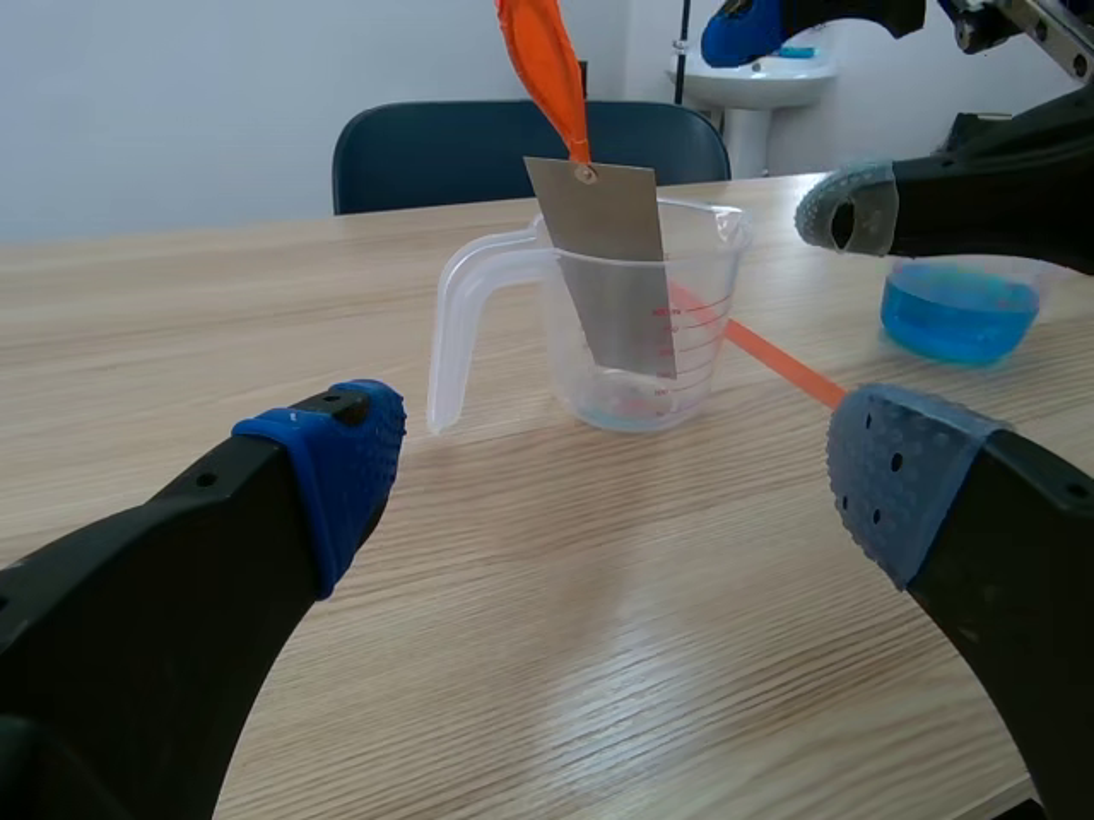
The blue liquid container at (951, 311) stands 5.3 centimetres high.
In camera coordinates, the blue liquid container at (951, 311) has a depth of 35.7 centimetres.
